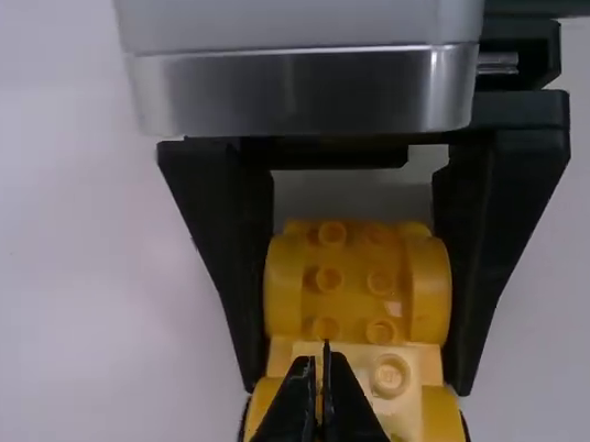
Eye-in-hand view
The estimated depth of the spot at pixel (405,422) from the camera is 11 centimeters.
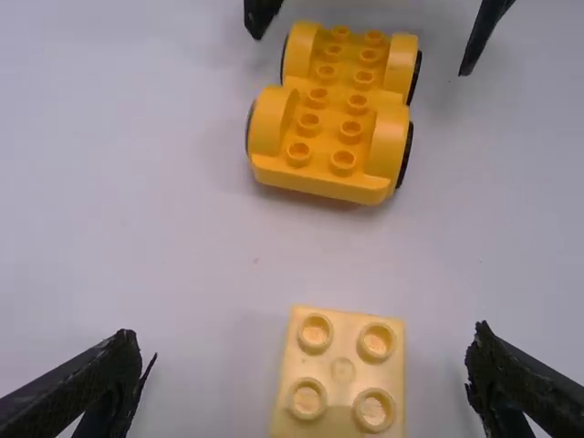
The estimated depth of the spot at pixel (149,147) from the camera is 16 centimeters.
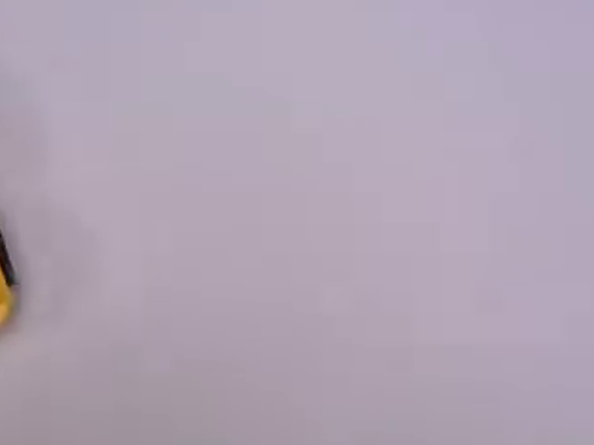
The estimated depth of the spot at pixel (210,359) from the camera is 24 centimeters.
